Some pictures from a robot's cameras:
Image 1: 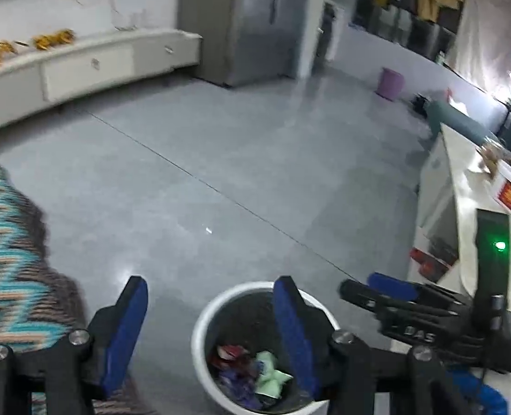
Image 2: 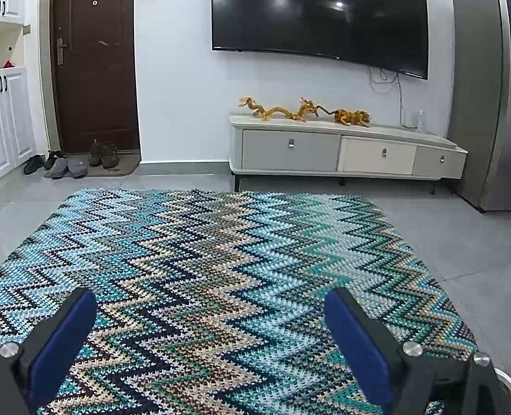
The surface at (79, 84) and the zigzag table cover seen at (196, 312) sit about 8.3 feet from each other.
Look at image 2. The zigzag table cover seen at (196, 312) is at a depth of 0.9 feet.
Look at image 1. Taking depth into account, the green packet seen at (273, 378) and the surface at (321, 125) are 5.4 feet apart.
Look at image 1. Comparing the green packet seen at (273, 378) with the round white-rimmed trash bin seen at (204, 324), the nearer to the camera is the round white-rimmed trash bin.
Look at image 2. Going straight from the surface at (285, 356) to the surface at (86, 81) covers 8.5 feet.
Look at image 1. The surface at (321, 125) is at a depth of 6.0 feet.
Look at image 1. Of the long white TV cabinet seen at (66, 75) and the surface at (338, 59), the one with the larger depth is the surface at (338, 59).
